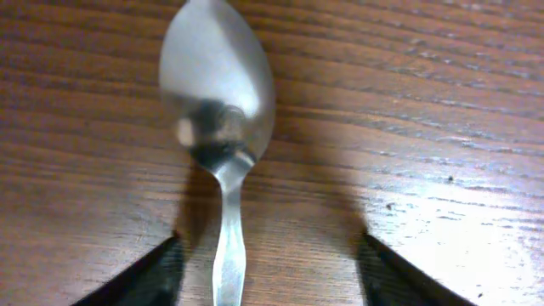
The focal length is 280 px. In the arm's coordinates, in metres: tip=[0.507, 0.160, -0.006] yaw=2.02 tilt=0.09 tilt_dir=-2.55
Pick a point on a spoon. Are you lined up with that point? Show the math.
Spoon: pixel (216, 81)
Where the gripper would land: (270, 247)
Offset right in the picture ≈ -0.013 m
Offset up in the picture ≈ 0.058 m
Picture right, in the arm's axes = (cos(yaw), sin(yaw)) = (cos(2.02), sin(2.02)) = (-0.434, 0.901)
Picture up, in the arm's axes = (-sin(yaw), cos(yaw)) = (-0.901, -0.434)
Move = offset right × picture right + offset up × picture up = -0.013 × (-0.434, 0.901) + 0.058 × (-0.901, -0.434) = (-0.047, -0.037) m
Goal = tip + move = (0.507, 0.160) + (-0.047, -0.037) = (0.460, 0.123) m
Distance to move = √((-0.047)² + (-0.037)²) = 0.060 m
Lined up (within 0.02 m)? 0.060 ≥ 0.02, so no
